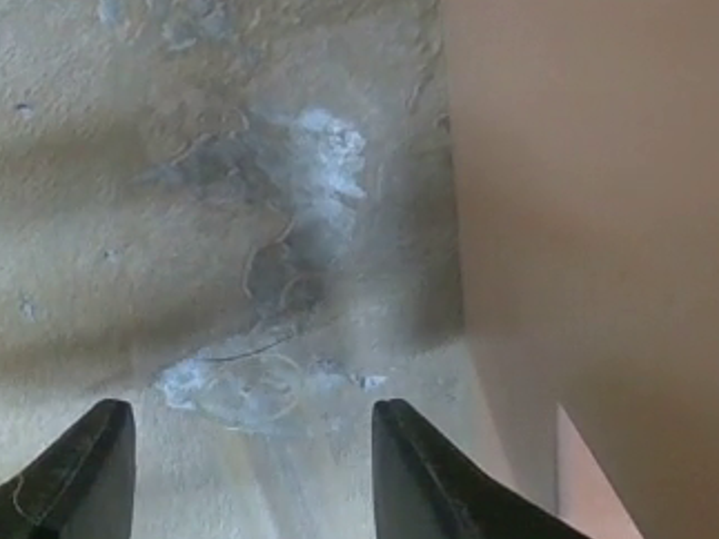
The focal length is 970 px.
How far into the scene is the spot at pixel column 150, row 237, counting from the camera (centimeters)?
It's about 14.4cm away.

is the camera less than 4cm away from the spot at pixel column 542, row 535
no

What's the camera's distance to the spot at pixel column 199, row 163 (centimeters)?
Depth: 14.0cm.

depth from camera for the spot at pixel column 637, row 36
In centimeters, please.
Somewhere near 7.8cm.

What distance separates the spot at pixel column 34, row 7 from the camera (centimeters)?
Roughly 12.5cm from the viewpoint.

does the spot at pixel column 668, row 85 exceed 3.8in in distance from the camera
no

